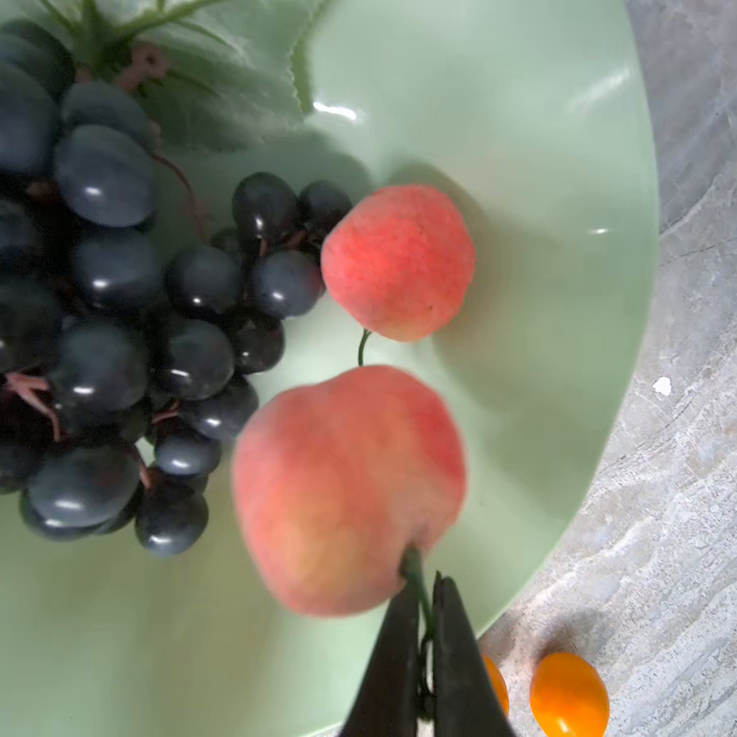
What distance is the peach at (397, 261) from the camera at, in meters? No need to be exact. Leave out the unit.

0.10

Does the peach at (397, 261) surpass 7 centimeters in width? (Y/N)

N

